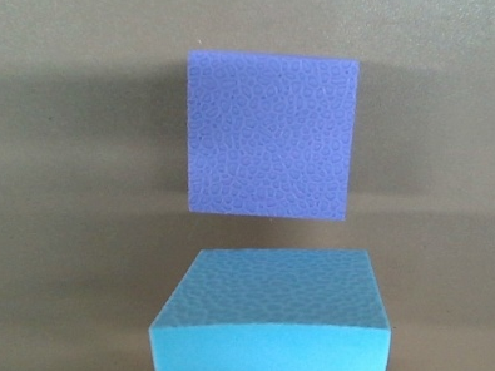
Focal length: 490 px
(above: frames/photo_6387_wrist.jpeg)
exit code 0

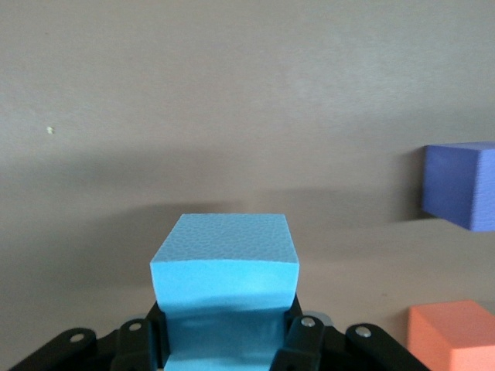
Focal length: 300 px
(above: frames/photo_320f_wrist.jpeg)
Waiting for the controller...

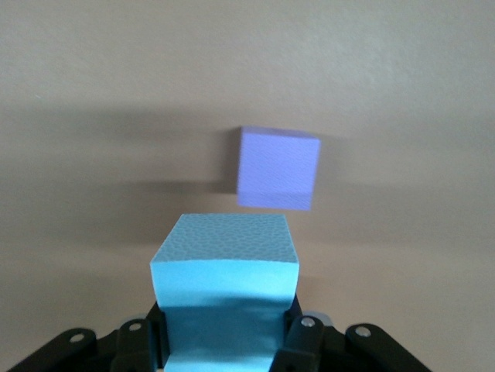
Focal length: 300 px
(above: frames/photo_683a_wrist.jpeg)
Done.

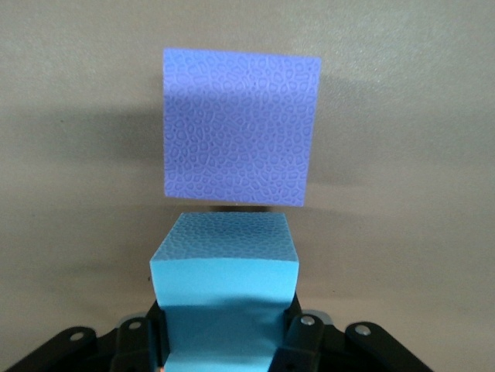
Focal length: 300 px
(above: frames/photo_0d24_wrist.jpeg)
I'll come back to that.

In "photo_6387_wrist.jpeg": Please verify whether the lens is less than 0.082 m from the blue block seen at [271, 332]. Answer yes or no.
No

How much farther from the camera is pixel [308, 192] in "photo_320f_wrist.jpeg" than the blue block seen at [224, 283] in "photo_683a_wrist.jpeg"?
0.144 m

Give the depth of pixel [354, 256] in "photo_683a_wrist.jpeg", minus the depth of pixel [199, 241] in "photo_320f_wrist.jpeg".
0.193 m

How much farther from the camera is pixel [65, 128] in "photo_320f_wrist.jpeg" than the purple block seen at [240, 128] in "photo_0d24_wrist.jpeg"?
0.127 m

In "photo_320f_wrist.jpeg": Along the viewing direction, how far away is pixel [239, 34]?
0.234 m

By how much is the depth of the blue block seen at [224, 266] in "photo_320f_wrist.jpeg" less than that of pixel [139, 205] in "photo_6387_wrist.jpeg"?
0.134 m

